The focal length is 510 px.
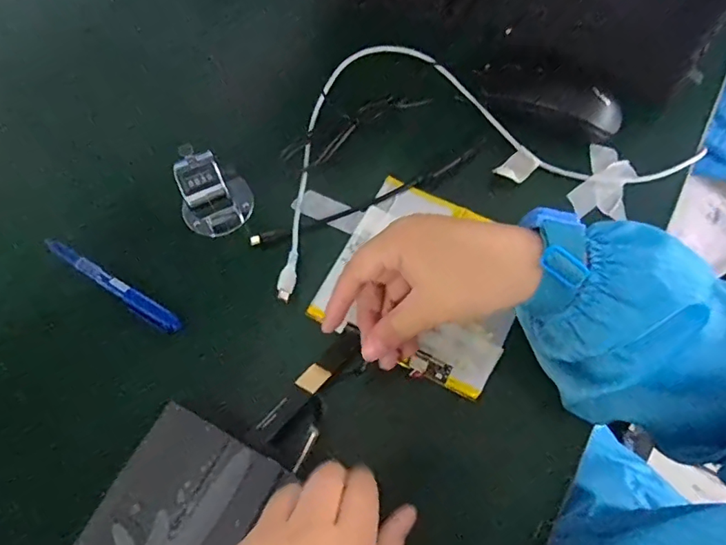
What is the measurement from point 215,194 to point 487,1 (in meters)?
0.247

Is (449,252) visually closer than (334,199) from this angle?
Yes

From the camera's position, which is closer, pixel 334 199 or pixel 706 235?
pixel 334 199

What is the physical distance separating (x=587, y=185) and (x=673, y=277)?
14.1 cm

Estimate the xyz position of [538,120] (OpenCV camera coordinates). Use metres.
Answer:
(0.132, -0.115, 0.382)

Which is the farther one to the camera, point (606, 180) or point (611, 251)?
point (606, 180)

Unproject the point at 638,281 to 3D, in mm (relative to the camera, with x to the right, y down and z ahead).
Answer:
(139, 4, 255)

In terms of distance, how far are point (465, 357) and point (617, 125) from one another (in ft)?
0.702

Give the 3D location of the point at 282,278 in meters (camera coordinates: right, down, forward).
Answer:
(-0.055, 0.004, 0.347)

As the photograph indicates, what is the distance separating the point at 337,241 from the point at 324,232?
0.041 feet

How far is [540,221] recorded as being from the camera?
27.4 centimetres

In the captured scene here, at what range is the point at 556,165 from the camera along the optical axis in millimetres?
389

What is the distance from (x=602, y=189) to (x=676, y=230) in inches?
39.61

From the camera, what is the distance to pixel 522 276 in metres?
0.264

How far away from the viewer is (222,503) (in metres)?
0.335

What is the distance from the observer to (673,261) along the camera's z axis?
26.0 centimetres

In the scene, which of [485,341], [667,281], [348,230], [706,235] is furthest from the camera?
[706,235]

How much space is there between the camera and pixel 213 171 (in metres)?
0.349

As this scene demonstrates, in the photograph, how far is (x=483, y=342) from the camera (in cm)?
33.6

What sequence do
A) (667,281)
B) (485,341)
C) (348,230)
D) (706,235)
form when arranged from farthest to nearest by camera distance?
(706,235) → (348,230) → (485,341) → (667,281)

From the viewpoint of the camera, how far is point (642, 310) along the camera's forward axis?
256 millimetres

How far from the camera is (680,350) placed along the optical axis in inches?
10.53

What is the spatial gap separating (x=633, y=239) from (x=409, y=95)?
0.703 ft
